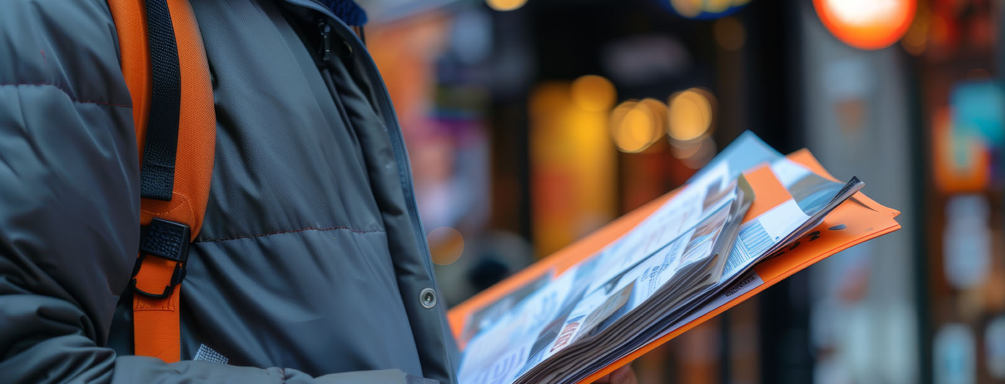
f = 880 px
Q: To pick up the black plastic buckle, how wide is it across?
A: roughly 3.5 centimetres
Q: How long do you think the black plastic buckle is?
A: I make the black plastic buckle about 5.5 centimetres.
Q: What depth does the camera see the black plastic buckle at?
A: Depth: 62.1 centimetres.
